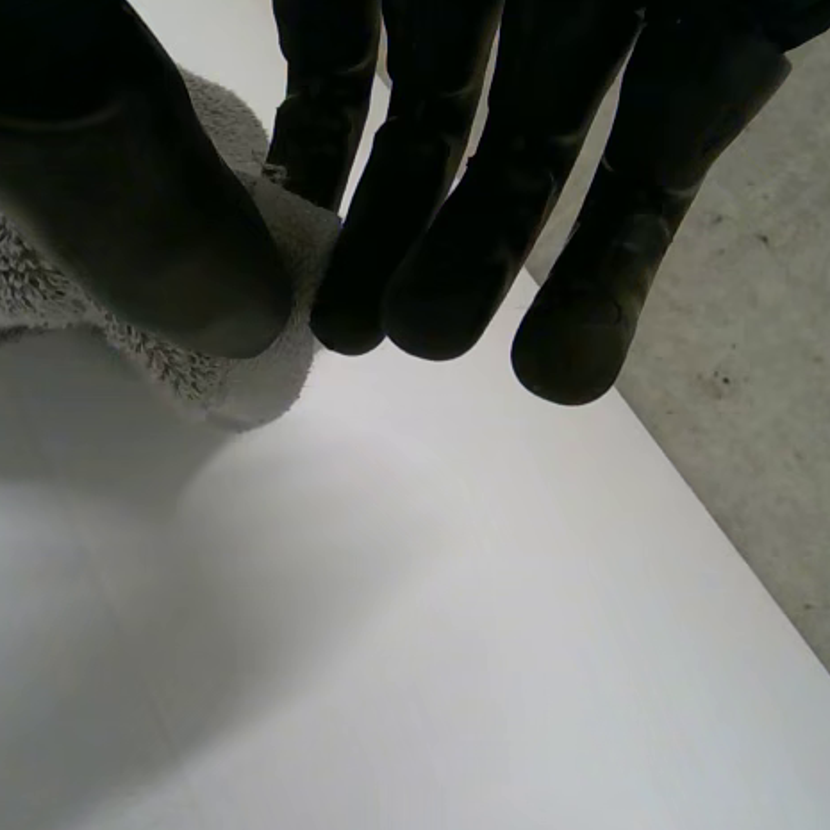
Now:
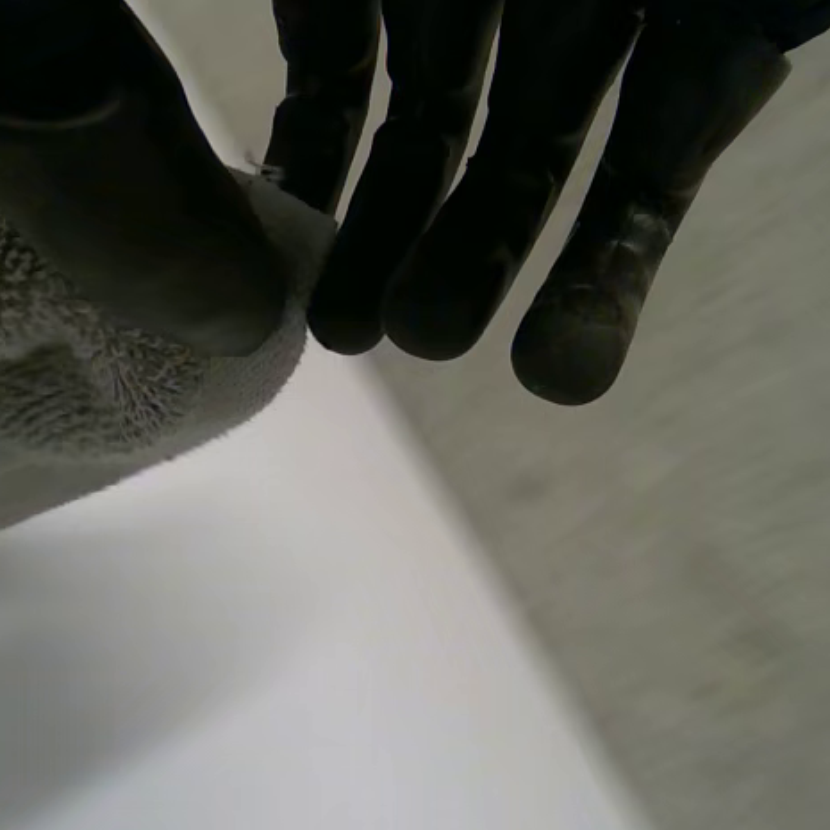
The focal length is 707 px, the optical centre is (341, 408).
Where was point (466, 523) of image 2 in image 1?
[656, 423]
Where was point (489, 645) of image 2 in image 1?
[693, 533]
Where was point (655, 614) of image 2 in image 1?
out of view
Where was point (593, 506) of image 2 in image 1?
[795, 394]
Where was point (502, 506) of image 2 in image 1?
[694, 402]
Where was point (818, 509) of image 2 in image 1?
out of view
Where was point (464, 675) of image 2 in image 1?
[674, 557]
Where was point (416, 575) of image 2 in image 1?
[617, 467]
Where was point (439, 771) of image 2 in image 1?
[666, 634]
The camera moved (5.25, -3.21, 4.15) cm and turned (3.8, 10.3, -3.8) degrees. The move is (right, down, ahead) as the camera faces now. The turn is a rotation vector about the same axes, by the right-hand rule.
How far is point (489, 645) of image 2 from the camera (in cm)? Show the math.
Match in image 1: (693, 533)
Lens distortion: small
Without the rotation = (693, 533) rotated by (-3.8, -10.3, 3.8) degrees = (540, 590)
Shift in y = 590 - 645 = -55 px
Pixels from centre = 590 - 408 = 182 px
Depth = (focal length * move down - pixels from centre * move ahead) / shift = (707 * (-3.21) - 182 * 4.15) / (-55) = (-2269.47 - 755.3) / (-55) = -3024.77 / (-55) = 55.0 cm
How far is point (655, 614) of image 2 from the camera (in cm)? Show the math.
Match in image 1: out of view, so can't triangulate
Depth by eye ~ 55.8 cm
